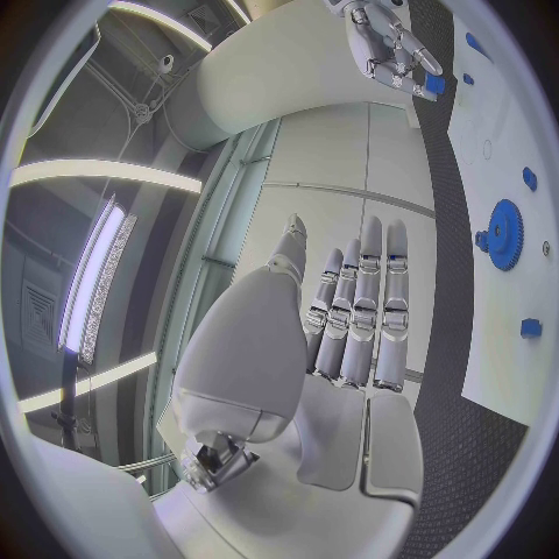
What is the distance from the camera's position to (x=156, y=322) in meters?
1.493

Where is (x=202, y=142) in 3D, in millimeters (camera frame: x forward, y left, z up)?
(1450, 940, 1318)

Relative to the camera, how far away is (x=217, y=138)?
1.399 metres

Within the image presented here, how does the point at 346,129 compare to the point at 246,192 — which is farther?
the point at 246,192

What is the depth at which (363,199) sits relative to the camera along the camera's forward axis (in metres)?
0.921

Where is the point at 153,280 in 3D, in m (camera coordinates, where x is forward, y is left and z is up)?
(1.548, 1.558, 0.023)

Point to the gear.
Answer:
(503, 233)

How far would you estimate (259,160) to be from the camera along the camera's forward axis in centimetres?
177.8

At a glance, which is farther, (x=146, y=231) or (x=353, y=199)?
(x=146, y=231)

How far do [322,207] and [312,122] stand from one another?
0.776m

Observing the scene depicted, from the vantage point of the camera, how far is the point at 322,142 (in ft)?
3.601

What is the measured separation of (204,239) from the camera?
1.794 m

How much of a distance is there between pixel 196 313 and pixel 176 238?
81.3 centimetres

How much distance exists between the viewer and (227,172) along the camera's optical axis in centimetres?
174.7

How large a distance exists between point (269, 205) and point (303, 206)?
11.24 inches

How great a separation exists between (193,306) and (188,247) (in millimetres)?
628

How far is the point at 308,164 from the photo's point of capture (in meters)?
1.122
